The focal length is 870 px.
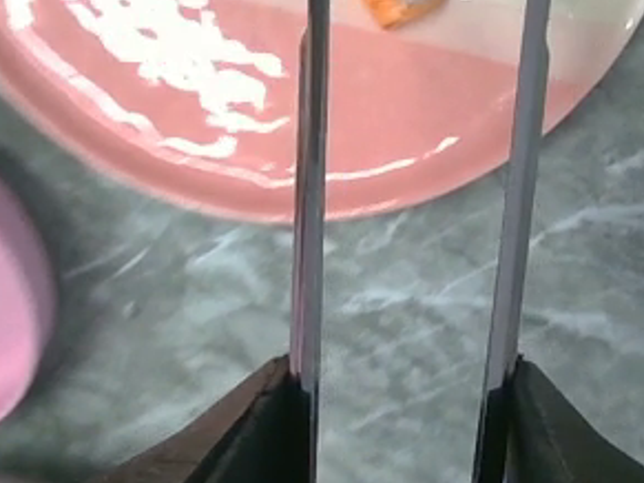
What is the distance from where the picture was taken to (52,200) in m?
0.277

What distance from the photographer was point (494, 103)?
0.761ft

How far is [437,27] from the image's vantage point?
0.231 m

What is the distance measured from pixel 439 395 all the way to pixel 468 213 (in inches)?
2.34

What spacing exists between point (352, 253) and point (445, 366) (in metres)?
0.046

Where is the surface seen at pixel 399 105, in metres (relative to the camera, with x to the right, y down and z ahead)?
(0.021, -0.037, 0.238)

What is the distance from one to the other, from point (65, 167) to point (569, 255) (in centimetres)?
15.3

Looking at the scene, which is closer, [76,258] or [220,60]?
[220,60]

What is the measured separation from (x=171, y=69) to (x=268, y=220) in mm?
49

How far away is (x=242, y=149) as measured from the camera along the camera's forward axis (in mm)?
252

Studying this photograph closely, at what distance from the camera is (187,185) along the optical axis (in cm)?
25.4

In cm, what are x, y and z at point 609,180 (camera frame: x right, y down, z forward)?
(8.2, -1.7, 24.1)

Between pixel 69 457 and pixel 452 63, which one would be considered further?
pixel 69 457

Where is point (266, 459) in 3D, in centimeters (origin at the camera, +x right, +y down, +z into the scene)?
(-0.7, 2.8, 11.4)

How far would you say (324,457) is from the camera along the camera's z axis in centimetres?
28.5

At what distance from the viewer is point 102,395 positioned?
0.294 metres

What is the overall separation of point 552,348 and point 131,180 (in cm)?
13.3

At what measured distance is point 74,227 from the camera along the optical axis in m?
0.279

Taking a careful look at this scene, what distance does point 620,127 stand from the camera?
23.6 centimetres

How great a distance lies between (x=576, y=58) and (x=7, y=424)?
0.219 metres

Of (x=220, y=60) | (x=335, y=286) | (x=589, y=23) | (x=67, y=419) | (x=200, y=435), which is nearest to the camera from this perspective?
(x=200, y=435)

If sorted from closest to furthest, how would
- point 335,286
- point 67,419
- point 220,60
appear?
point 220,60
point 335,286
point 67,419

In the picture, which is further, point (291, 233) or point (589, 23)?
point (291, 233)
